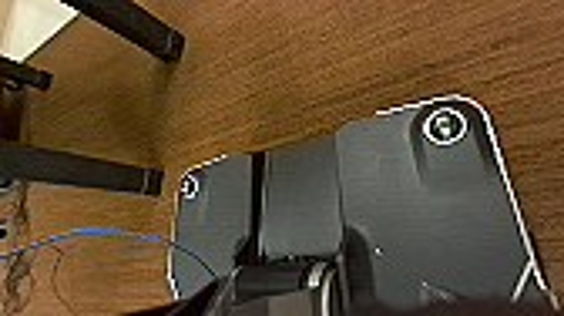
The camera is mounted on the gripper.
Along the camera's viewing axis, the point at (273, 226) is 60.5 cm out.
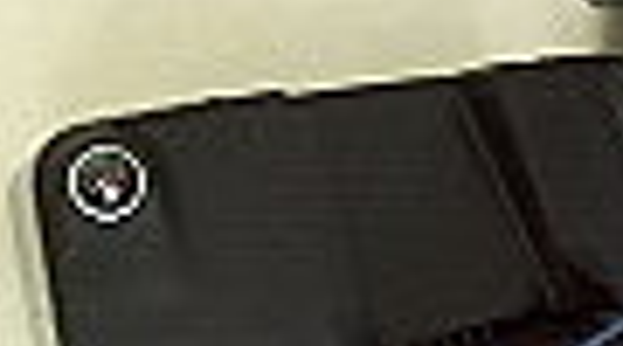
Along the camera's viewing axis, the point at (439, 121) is 61.1 cm out.
